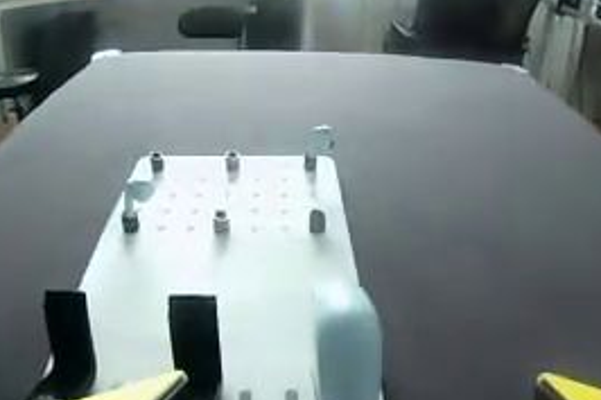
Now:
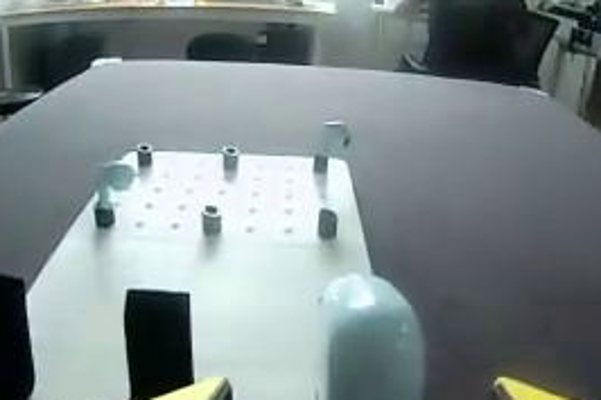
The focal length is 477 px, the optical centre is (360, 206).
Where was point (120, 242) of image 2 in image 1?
[146, 246]
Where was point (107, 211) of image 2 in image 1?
[132, 219]
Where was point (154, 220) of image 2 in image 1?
[173, 224]
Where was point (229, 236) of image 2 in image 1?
[236, 235]
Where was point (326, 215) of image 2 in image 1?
[315, 214]
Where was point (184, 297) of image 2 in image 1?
[212, 299]
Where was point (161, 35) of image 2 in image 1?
[152, 10]
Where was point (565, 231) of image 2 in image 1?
[525, 217]
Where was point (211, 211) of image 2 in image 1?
[220, 216]
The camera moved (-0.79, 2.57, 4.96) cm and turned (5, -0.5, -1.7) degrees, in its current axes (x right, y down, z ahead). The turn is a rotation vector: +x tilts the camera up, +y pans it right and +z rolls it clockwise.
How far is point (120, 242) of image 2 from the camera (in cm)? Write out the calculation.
In image 1: (146, 246)
Lens distortion: too large to triangulate
Estimated depth ≈ 21.5 cm
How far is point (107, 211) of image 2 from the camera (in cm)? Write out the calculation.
In image 1: (132, 219)
Lens distortion: too large to triangulate
Estimated depth ≈ 22.3 cm
